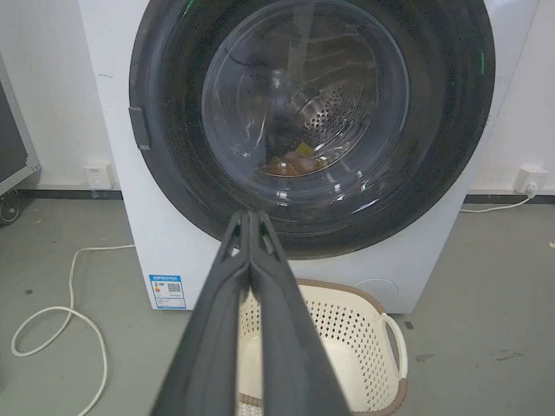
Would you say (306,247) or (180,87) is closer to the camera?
(180,87)

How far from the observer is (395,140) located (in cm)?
45.3

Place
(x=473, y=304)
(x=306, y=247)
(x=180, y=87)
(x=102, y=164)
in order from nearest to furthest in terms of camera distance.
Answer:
(x=180, y=87) → (x=306, y=247) → (x=473, y=304) → (x=102, y=164)

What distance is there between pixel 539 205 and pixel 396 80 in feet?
3.865

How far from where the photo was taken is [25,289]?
0.714m

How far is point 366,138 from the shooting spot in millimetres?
479

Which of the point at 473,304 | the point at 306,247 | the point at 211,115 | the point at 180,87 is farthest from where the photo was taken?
the point at 473,304

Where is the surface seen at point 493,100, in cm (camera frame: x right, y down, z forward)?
(32.1, -16.0, 42.9)

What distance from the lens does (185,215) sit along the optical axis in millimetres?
473

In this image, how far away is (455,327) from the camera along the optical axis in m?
0.699

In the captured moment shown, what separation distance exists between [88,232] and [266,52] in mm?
893

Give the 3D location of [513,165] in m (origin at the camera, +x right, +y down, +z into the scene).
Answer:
(0.900, -0.163, 1.114)

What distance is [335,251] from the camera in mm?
507

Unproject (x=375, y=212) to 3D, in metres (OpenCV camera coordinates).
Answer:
(0.161, 0.007, 0.479)

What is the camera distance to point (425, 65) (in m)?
0.380

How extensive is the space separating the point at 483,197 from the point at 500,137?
0.240 m

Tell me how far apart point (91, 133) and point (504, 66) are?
3.801ft

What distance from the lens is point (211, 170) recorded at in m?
0.463

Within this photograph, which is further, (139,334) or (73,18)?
(73,18)

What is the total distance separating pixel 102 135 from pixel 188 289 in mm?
726

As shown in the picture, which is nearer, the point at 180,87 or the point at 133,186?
the point at 180,87

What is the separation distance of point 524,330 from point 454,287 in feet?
0.555

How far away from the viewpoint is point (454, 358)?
633 millimetres
